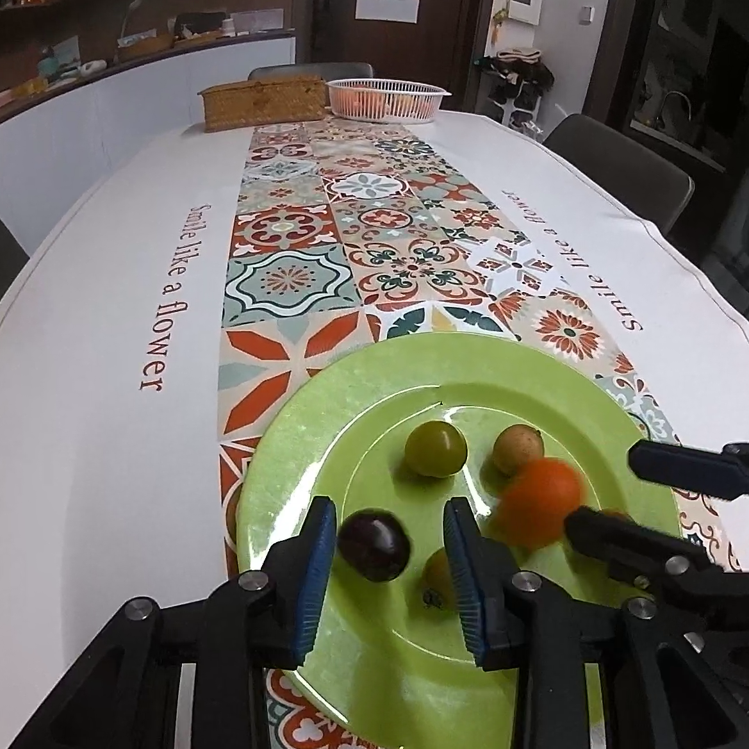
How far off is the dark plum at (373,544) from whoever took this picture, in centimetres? 14.6 cm
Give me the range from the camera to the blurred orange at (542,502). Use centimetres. 14.8 cm
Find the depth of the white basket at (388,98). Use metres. 0.617 m
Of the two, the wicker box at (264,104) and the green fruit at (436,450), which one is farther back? the wicker box
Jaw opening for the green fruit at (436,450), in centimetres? 2.9 cm
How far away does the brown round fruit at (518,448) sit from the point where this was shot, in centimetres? 17.6 cm
